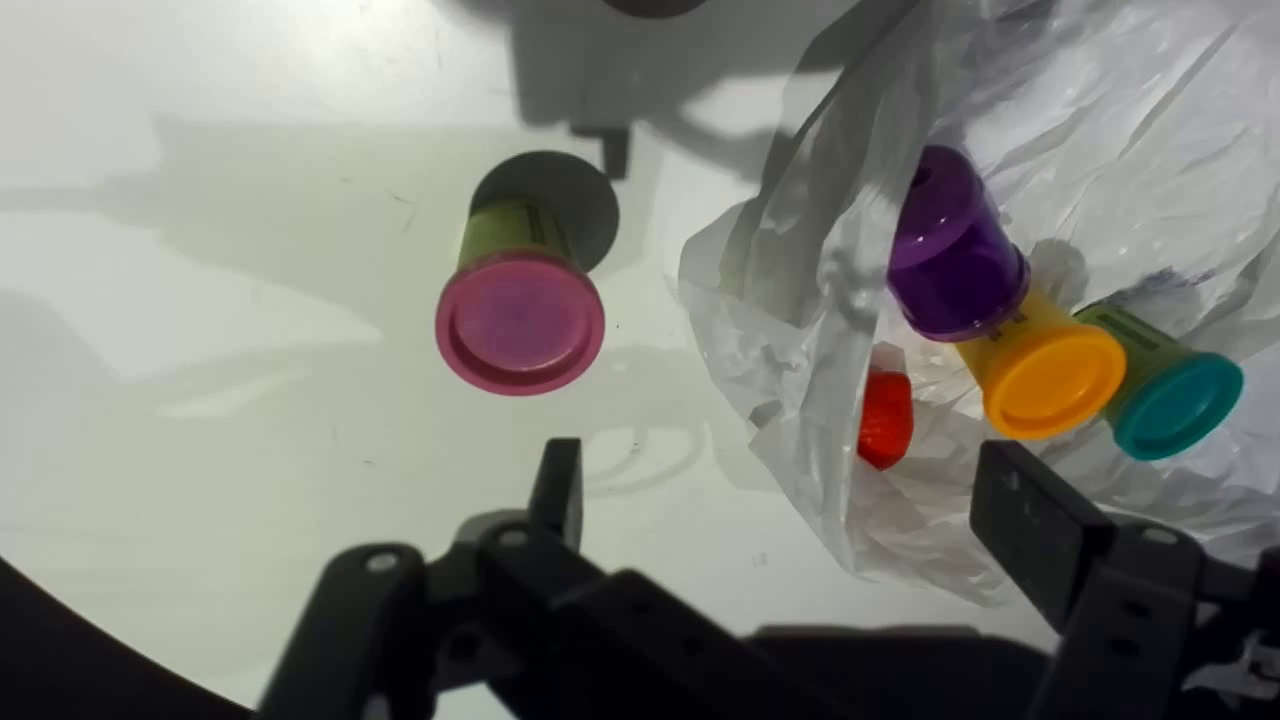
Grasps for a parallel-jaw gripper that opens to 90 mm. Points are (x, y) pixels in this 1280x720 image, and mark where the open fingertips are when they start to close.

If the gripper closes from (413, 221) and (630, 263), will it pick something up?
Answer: Yes

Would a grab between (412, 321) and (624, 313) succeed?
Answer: Yes

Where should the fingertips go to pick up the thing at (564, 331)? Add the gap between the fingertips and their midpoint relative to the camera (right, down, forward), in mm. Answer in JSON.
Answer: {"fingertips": [[406, 282], [625, 278]], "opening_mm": 71, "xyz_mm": [-41, -28, 242]}

